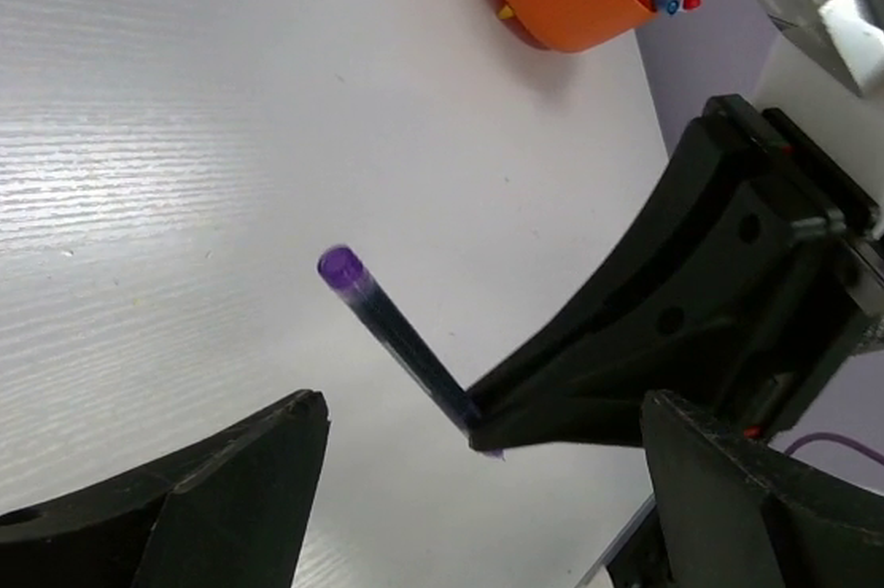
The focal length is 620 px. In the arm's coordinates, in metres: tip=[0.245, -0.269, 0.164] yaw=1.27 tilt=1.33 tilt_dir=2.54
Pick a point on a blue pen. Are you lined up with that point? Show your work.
Blue pen: at (341, 269)
Going straight down, the gripper lands at: (195, 451)
Error right in the picture ≈ -0.036 m (as if seen from straight overhead; perspective puts the point's pixel right of the landing spot)
Error up in the picture ≈ 0.024 m
Picture right, in the arm's axes = (cos(yaw), sin(yaw)) = (cos(1.27), sin(1.27)) = (0.296, 0.955)
Picture up, in the arm's axes = (-sin(yaw), cos(yaw)) = (-0.955, 0.296)
Move = error right × picture right + error up × picture up = -0.036 × (0.296, 0.955) + 0.024 × (-0.955, 0.296) = (-0.034, -0.027) m
Target = tip + move = (0.245, -0.269) + (-0.034, -0.027) = (0.211, -0.296) m
Length of the move = √((-0.034)² + (-0.027)²) = 0.043 m
Lined up (within 0.02 m)? 0.043 ≥ 0.02, so no
